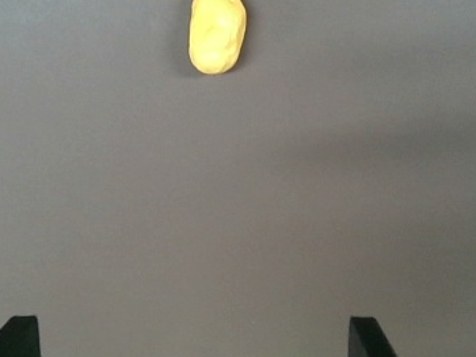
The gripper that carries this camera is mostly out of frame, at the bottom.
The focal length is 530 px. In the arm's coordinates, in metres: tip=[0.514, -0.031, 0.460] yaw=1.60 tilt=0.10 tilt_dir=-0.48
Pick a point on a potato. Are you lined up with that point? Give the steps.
Potato: pixel (217, 31)
Going straight down, the gripper lands at: (238, 139)
Gap right in the picture: about -0.016 m
Gap up in the picture: about 0.119 m
Picture right, in the arm's axes = (cos(yaw), sin(yaw)) = (cos(1.60), sin(1.60)) = (-0.029, 1.000)
Picture up, in the arm's axes = (-sin(yaw), cos(yaw)) = (-1.000, -0.029)
Move = gap right * picture right + gap up * picture up = -0.016 * (-0.029, 1.000) + 0.119 * (-1.000, -0.029) = (-0.119, -0.019) m
New position = tip + move = (0.514, -0.031) + (-0.119, -0.019) = (0.395, -0.050) m
Distance to move = sqrt((-0.119)^2 + (-0.019)^2) = 0.121 m
Lined up (within 0.02 m)? 0.121 >= 0.02, so no
